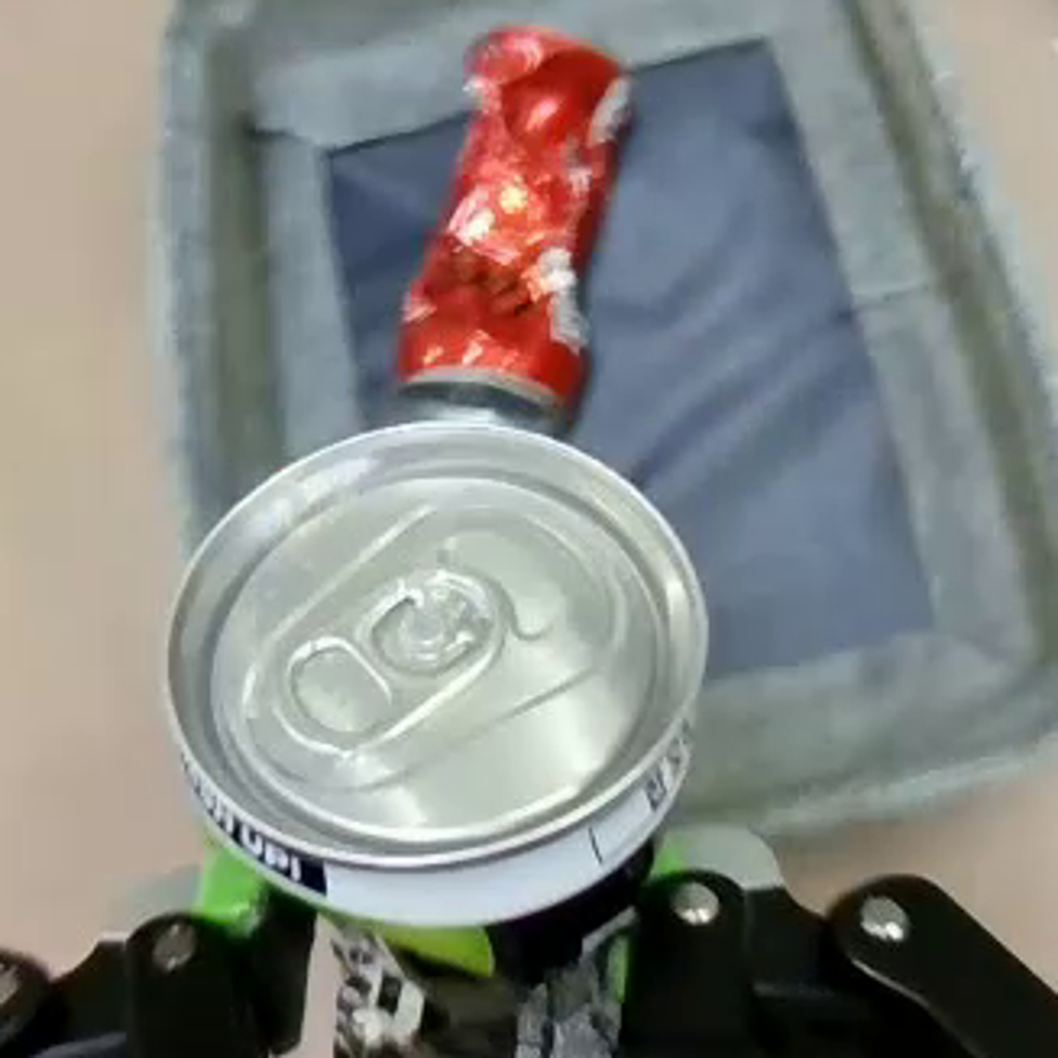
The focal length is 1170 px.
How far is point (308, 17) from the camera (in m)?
0.377
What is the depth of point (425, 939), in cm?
11.9
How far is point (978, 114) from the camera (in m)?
0.348
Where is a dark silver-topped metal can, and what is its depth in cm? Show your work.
Position in the image: (435, 684)
Opposite edges: (171, 703), (651, 835)
Size in pixels = √((651 − 171)² + (835 − 703)²) = 498 px
Actual size ≈ 5.1 cm
Depth = focal length × actual size / size in pixels = 1170 × 5.1 / 498 = 12.0 cm
